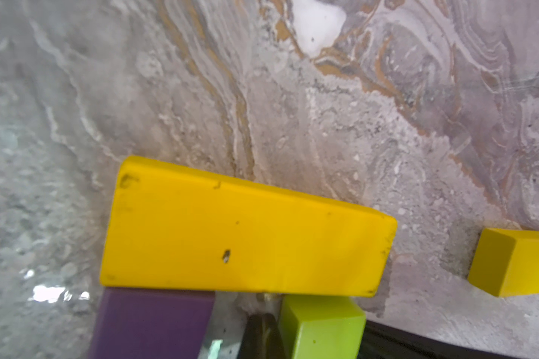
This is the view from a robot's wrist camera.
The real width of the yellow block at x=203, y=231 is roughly 30 millimeters.
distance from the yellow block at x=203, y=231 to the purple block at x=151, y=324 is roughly 27 millimeters
